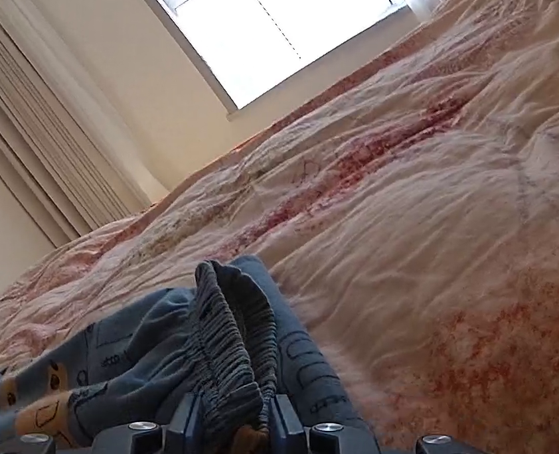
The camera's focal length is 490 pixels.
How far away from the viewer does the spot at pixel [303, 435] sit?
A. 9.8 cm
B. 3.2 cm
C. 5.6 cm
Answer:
A
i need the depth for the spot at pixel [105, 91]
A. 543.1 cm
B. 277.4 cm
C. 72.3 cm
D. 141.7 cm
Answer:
B
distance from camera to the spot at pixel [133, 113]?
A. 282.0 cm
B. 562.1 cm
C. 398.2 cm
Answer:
A
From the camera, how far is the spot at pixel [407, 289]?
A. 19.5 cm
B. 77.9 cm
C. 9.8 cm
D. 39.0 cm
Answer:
A
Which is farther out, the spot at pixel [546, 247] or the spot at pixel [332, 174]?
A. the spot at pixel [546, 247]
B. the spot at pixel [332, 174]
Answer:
B
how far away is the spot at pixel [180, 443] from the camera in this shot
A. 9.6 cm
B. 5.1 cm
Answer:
A
